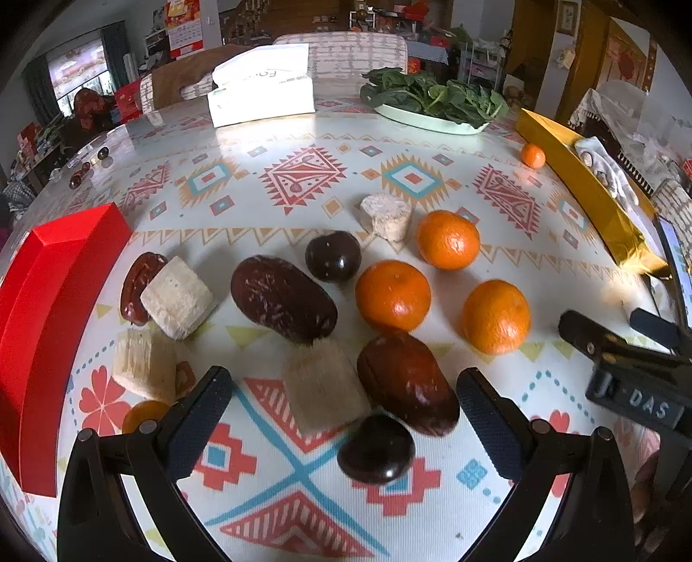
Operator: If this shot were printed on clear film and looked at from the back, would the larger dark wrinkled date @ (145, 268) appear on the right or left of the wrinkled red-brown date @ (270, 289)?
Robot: Right.
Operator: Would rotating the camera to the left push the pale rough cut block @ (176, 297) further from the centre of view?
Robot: No.
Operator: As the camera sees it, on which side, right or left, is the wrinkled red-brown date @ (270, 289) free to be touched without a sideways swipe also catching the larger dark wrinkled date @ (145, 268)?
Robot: Right.
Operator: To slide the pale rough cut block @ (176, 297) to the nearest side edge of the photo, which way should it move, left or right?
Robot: Left.
